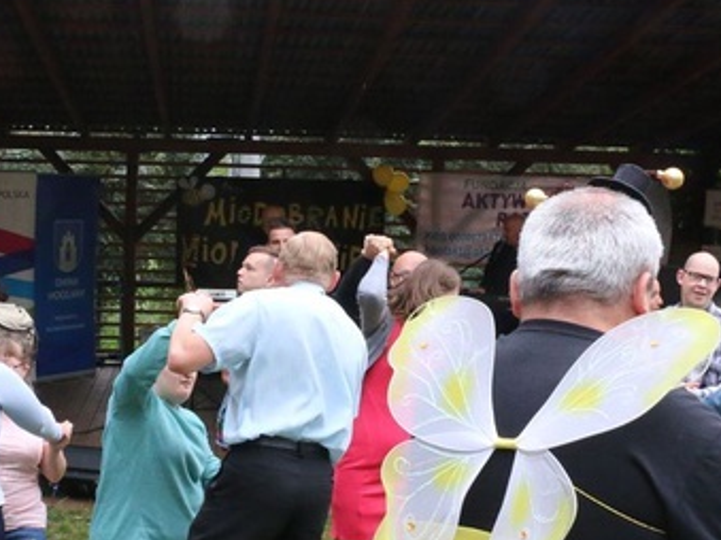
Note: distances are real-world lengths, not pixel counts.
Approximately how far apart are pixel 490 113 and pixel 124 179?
4154 mm

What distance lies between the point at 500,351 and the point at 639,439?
0.24m

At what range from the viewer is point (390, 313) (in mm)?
4913

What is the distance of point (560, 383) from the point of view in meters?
1.65

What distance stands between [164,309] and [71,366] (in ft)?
5.63

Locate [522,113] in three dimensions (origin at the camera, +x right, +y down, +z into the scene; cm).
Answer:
(158, -154, 1293)

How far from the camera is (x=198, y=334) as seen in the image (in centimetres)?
334

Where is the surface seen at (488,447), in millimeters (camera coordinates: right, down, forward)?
(167, 234, 1676)

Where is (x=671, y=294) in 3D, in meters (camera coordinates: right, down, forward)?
(2.99, 0.25, 12.69)

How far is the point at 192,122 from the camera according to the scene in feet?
44.6

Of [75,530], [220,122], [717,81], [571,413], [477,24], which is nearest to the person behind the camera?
[571,413]

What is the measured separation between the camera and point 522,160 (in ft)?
46.6

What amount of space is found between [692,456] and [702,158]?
1384 cm

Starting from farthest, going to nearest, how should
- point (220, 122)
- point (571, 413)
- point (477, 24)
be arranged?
1. point (220, 122)
2. point (477, 24)
3. point (571, 413)

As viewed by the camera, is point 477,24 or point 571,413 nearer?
point 571,413

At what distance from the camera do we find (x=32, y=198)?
41.5ft

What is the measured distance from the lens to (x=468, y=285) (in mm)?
13521

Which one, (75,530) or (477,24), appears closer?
(75,530)

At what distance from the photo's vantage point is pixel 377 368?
4763 mm

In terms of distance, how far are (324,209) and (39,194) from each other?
9.80 ft

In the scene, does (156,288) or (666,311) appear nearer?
(666,311)

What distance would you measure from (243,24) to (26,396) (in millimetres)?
6178

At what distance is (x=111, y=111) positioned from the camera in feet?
42.7
